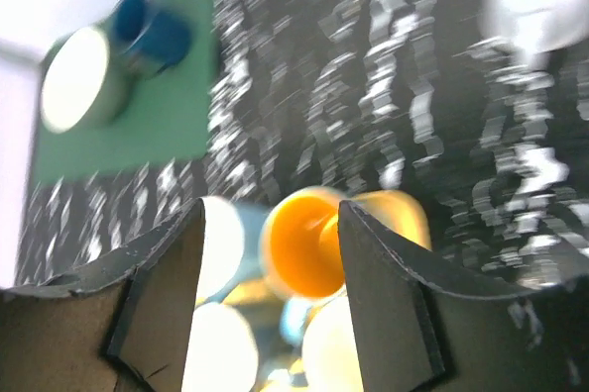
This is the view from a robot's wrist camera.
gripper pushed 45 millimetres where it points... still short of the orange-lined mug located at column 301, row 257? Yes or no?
Yes

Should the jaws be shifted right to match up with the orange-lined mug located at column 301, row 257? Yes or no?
Yes

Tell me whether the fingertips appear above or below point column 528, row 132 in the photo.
Below

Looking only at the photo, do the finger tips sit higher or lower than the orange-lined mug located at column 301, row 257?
Higher

